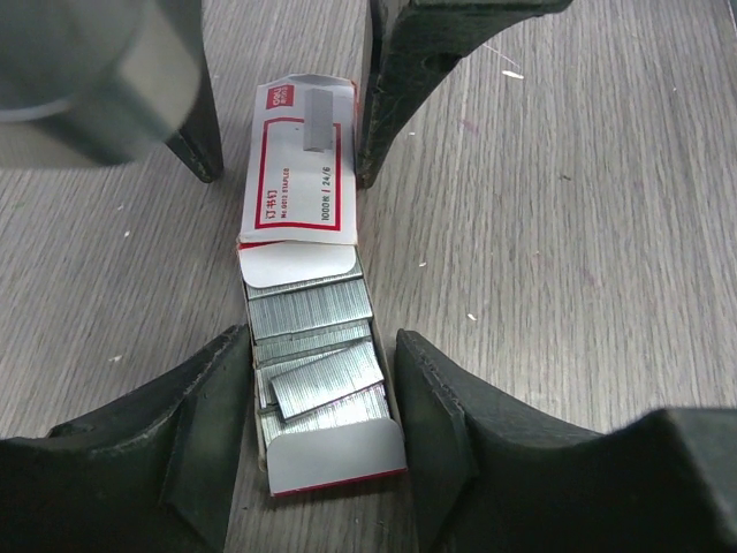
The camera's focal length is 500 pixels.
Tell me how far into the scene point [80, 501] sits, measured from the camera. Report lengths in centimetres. 5.0
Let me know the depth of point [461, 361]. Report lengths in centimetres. 15.5
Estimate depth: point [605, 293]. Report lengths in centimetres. 16.9
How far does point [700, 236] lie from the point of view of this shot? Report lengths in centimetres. 18.1
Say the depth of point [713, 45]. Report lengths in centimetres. 22.7
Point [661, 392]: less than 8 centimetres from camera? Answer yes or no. no
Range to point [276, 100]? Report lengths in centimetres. 17.1
